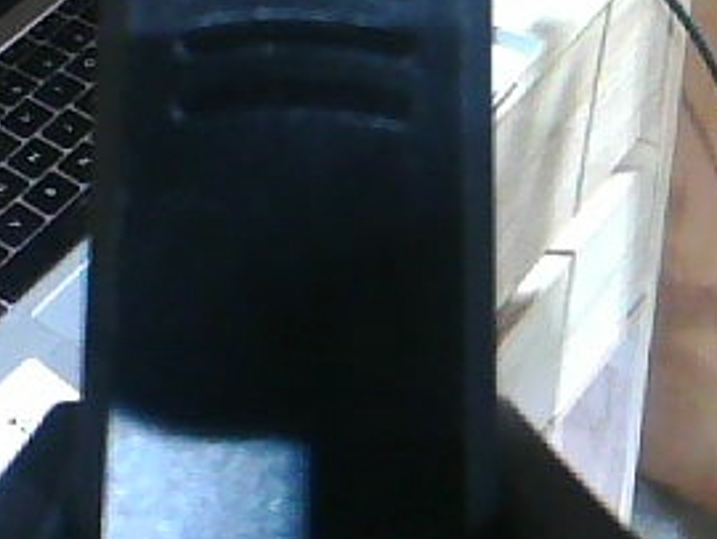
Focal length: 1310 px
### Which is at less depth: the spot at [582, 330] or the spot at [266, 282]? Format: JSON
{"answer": "spot at [266, 282]"}

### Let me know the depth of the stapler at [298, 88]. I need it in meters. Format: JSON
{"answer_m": 0.108}

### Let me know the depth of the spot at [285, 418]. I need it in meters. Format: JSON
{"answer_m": 0.104}

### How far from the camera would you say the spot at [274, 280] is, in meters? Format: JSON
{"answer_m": 0.106}

